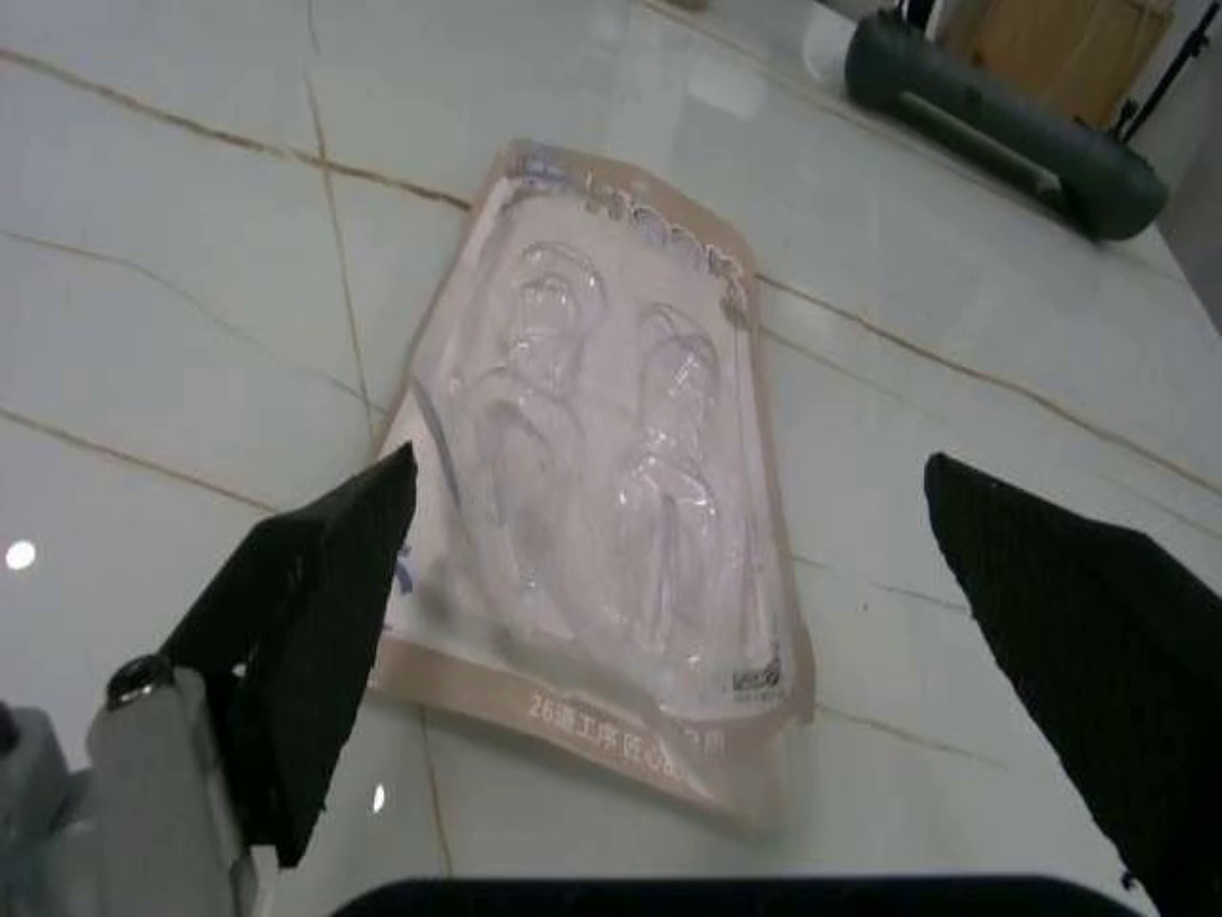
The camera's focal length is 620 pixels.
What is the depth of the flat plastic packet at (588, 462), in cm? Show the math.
Real size ≈ 11.0 cm
Endpoints: (402, 397), (785, 531)
Size in pixels = √((785 − 402)² + (531 − 397)²) = 406 px
Depth = focal length × real size / size in pixels = 620 × 11.0 / 406 = 16.8 cm
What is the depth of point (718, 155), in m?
0.308
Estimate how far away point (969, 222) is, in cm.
35.9
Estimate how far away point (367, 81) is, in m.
0.248
